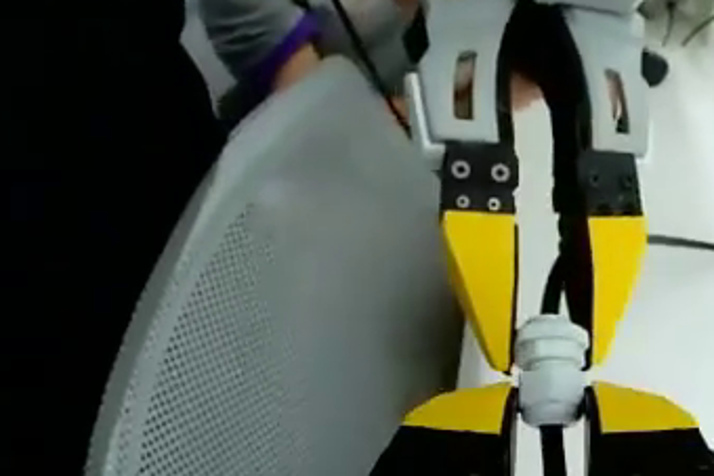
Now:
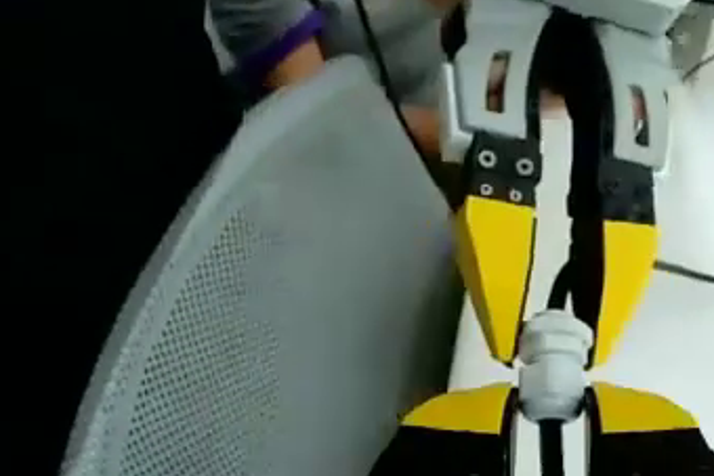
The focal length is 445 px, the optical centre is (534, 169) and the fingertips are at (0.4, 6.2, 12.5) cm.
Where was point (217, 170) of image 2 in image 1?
[210, 184]
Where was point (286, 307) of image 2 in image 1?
[293, 306]
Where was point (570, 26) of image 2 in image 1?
[536, 16]
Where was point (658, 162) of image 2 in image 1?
[640, 149]
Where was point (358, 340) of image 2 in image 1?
[367, 330]
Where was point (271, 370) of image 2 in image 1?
[281, 365]
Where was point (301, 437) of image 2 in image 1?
[315, 429]
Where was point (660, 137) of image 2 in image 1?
[640, 122]
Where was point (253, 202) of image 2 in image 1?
[250, 209]
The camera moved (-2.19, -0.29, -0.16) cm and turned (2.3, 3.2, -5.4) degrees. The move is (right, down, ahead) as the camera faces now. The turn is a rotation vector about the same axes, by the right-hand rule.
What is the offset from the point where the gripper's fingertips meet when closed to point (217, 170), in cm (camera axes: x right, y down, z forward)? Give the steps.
Match in image 1: (210, 184)
Lens distortion: too large to triangulate
Depth by eye ≈ 18.2 cm
Right of the camera ≈ -16.0 cm
Down from the camera ≈ 0.1 cm
Offset = (right, down, depth) − fingertips = (-16.0, 0.1, 18.2) − (0.4, 6.2, 12.5) = (-16.4, -6.1, 5.7) cm
Would closing now pinch that exact spot? no
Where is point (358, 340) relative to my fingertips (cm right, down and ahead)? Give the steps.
Match in image 1: (367, 330)
Lens distortion: noticeable, but triangulation still works here
Without the rotation = (367, 330) rotated by (-2.3, -3.2, 5.4) degrees = (319, 336)
Shift in x = 319 − 358 = -39 px
Pixels from centre = 319 − 534 = -215 px
Depth = (focal length × move right − pixels from centre × move ahead) / shift = (445 × (-2.19) − (-215) × (-0.16)) / (-39) = (-974.55 − 34.4) / (-39) = -1008.95 / (-39) = 25.9 cm
Right of the camera ≈ -11.6 cm
Down from the camera ≈ 11.2 cm
Offset = (right, down, depth) − fingertips = (-11.6, 11.2, 25.9) − (0.4, 6.2, 12.5) = (-12.0, 5.0, 13.4) cm
Would closing now pinch that exact spot? no
